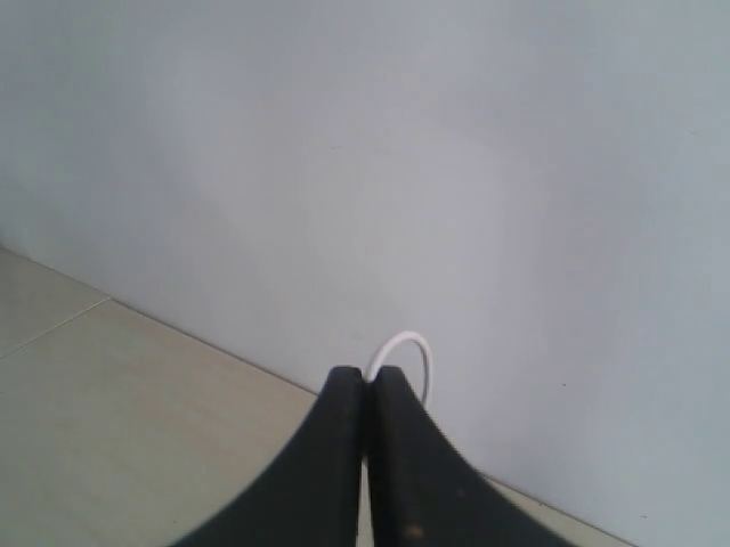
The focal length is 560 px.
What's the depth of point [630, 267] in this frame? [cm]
44.4

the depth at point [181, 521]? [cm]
60.8

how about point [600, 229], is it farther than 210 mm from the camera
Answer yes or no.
Yes.

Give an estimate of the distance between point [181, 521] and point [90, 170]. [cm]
52.9

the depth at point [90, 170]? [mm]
858

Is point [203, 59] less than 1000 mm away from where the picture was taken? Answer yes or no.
Yes.

